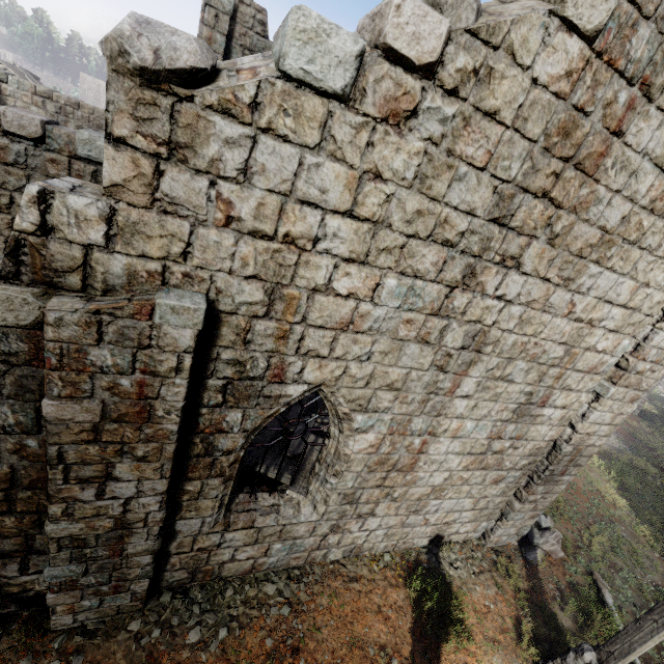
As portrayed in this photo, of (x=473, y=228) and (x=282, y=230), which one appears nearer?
(x=282, y=230)

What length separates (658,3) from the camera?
352 centimetres

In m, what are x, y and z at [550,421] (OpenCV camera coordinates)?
(4.83, 1.98, 7.34)

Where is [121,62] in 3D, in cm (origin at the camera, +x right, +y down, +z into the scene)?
(-158, -203, 250)

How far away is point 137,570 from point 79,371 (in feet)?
12.5

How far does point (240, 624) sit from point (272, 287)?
6258mm

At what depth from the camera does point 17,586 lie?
16.3ft

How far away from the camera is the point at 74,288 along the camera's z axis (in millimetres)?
3215

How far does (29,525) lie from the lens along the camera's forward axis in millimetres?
4477

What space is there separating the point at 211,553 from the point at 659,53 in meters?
9.64

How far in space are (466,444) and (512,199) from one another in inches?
188

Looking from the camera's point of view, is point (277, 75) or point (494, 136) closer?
point (277, 75)

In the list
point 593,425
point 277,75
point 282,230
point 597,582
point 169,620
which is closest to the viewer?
point 277,75

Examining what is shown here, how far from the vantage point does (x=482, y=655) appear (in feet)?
22.0

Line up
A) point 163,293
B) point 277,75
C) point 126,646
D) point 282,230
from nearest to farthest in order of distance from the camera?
point 277,75, point 163,293, point 282,230, point 126,646

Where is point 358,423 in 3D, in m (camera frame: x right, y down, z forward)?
(0.45, 1.55, 5.59)

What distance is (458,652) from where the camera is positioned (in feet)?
21.6

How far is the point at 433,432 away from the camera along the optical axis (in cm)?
628

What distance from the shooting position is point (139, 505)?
176 inches

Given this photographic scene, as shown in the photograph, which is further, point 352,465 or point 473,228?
point 352,465

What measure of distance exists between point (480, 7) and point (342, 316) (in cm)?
349

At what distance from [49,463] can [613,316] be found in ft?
29.2

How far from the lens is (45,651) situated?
502cm
